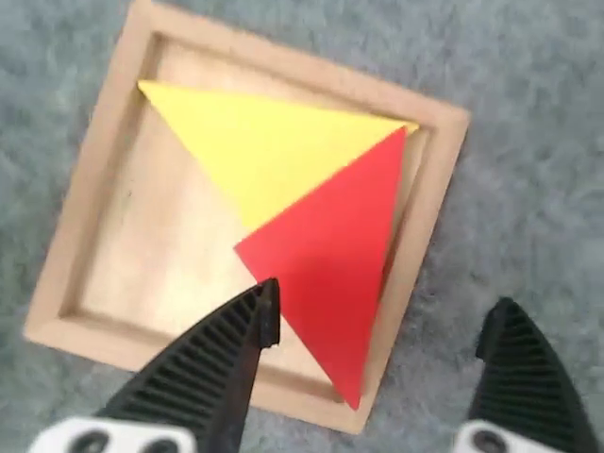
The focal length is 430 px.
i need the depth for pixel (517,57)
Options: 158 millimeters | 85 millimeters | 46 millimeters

158 millimeters

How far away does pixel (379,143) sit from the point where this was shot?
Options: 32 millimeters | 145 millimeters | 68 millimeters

145 millimeters

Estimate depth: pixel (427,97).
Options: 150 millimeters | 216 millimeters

150 millimeters

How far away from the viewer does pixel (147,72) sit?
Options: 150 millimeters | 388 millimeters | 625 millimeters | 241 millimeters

150 millimeters

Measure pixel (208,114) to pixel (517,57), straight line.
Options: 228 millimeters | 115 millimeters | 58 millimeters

115 millimeters

